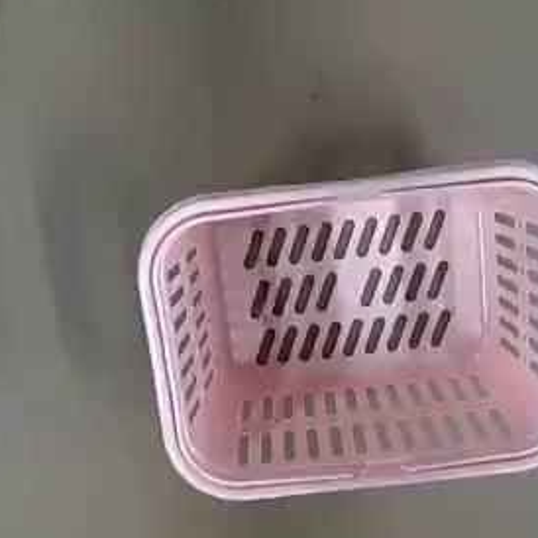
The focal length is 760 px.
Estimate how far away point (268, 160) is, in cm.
59.9
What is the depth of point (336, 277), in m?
0.619
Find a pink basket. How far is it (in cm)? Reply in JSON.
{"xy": [377, 330], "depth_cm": 63.0}
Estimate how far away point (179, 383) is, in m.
0.495
